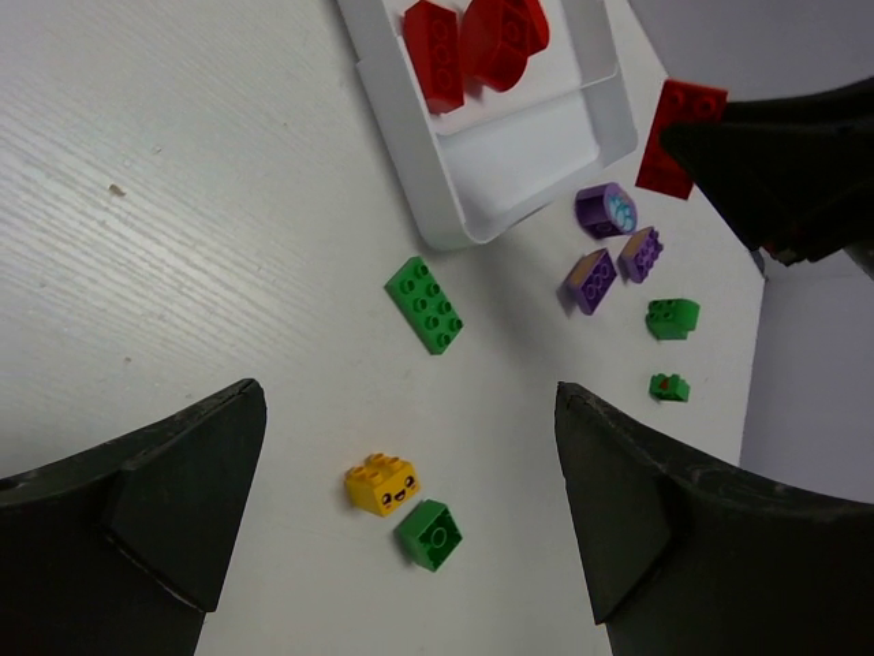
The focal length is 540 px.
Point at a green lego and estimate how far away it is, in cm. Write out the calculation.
Position in the image: (437, 533)
Edges: (409, 557), (450, 511)
Span in the image = √((450 - 409)² + (557 - 511)²) = 62 px
True span ≈ 4.0 cm
Distance = focal length · true span / span in the image = 540 · 4.0 / 62 = 34.8 cm
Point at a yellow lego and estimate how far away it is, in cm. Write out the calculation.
Position in the image: (381, 484)
Edges: (353, 504), (408, 462)
Span in the image = √((408 - 353)² + (504 - 462)²) = 69 px
True span ≈ 4.3 cm
Distance = focal length · true span / span in the image = 540 · 4.3 / 69 = 33.7 cm
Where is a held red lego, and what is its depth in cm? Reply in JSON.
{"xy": [663, 167], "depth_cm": 29.4}
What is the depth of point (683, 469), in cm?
8.4
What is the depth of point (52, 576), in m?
0.066
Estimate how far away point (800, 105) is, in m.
0.272
